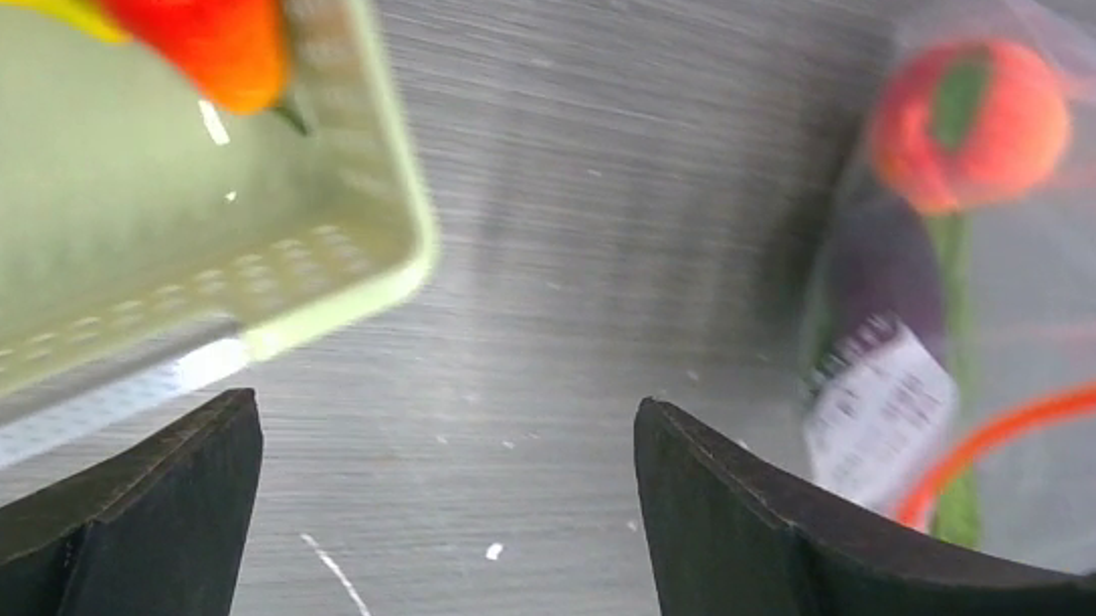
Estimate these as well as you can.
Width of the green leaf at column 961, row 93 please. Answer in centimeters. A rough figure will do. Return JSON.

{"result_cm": 2}

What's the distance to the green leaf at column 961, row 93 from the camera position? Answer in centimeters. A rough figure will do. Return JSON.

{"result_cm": 31}

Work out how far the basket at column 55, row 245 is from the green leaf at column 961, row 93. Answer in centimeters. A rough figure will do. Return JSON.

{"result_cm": 35}

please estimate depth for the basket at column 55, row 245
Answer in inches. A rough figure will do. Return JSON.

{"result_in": 11}

